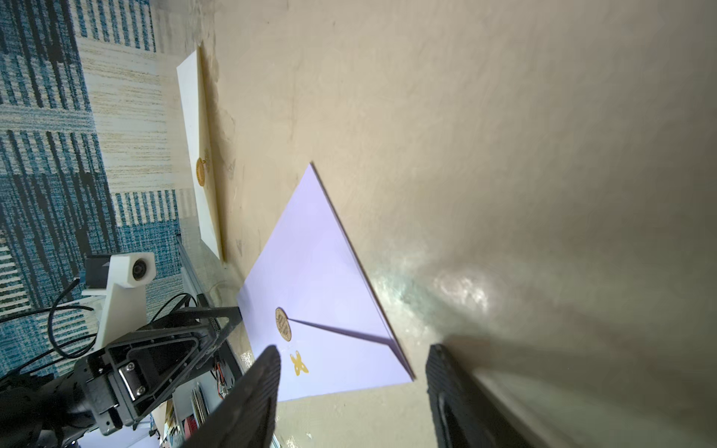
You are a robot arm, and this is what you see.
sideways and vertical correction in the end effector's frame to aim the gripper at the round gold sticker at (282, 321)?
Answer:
0.059 m to the left, 0.070 m down
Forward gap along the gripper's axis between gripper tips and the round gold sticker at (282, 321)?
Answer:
0.086 m
